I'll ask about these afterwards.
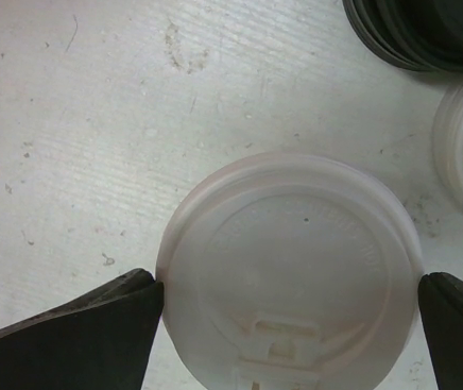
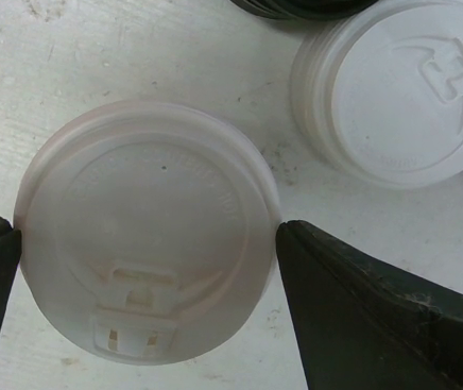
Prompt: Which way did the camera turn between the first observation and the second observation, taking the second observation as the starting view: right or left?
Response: left

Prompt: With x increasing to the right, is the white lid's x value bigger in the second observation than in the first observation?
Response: no

